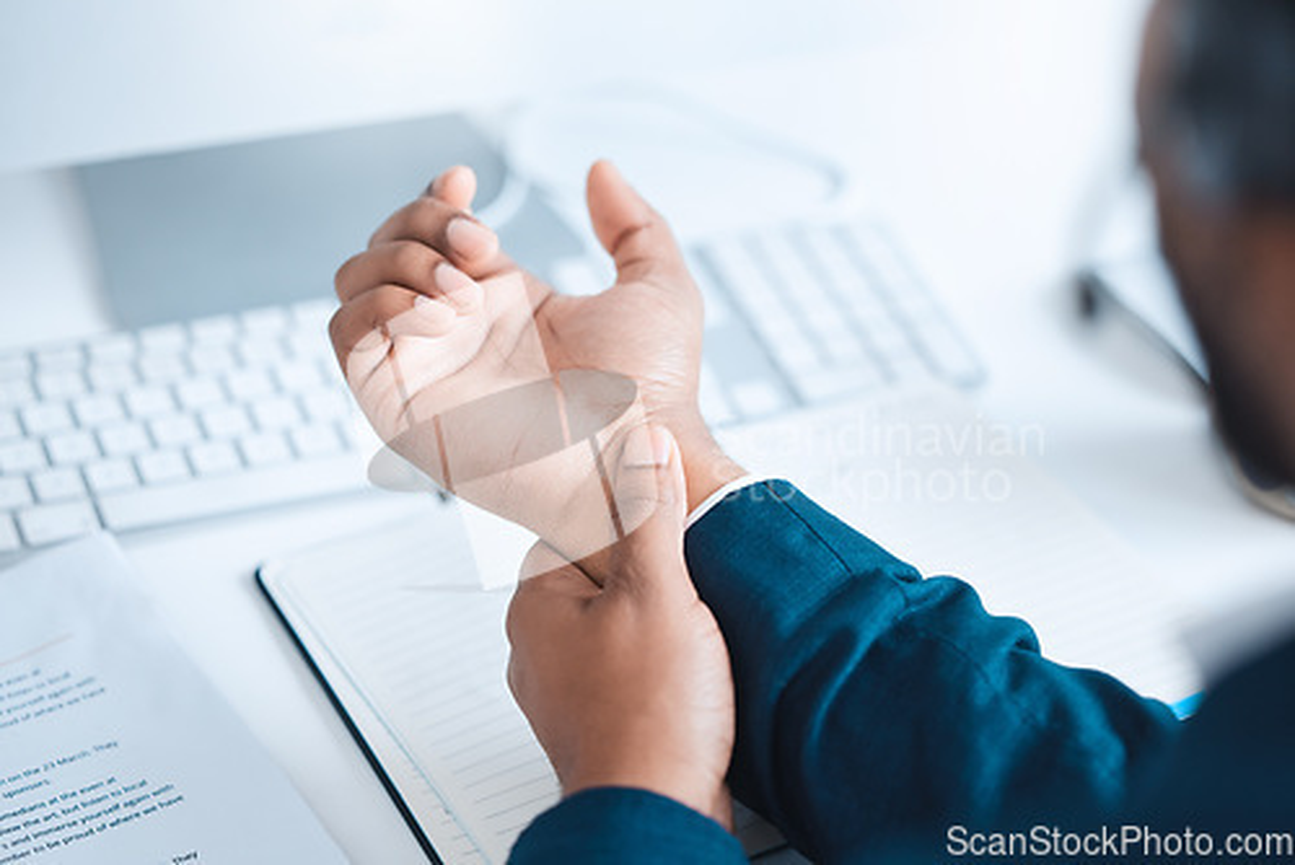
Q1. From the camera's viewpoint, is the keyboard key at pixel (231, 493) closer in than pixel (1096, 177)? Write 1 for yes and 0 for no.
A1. 1

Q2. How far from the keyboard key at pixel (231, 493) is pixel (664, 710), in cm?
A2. 21.6 centimetres

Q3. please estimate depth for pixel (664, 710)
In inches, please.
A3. 25.5 inches

